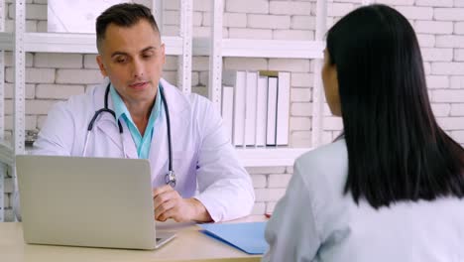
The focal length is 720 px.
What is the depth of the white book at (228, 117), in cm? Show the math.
Edges: (231, 86), (230, 140)
Physical size ≈ 23.2 cm
Apparent size = √((231 - 230)² + (140 - 86)²) = 54 px
Distance from the camera = focal length · physical size / apparent size = 720 · 23.2 / 54 = 309.3 cm
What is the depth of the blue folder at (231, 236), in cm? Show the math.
Edges: (199, 226), (266, 223)
Physical size ≈ 16.6 cm
Apparent size = √((266 - 199)² + (226 - 223)²) = 67 px
Distance from the camera = focal length · physical size / apparent size = 720 · 16.6 / 67 = 178.4 cm
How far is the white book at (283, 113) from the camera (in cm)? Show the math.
Edges: (284, 71), (282, 145)
Physical size ≈ 32.1 cm
Apparent size = √((284 - 282)² + (145 - 71)²) = 74 px
Distance from the camera = focal length · physical size / apparent size = 720 · 32.1 / 74 = 312.3 cm
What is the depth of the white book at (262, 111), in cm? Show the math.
Edges: (262, 76), (260, 146)
Physical size ≈ 30.4 cm
Apparent size = √((262 - 260)² + (146 - 76)²) = 70 px
Distance from the camera = focal length · physical size / apparent size = 720 · 30.4 / 70 = 312.7 cm
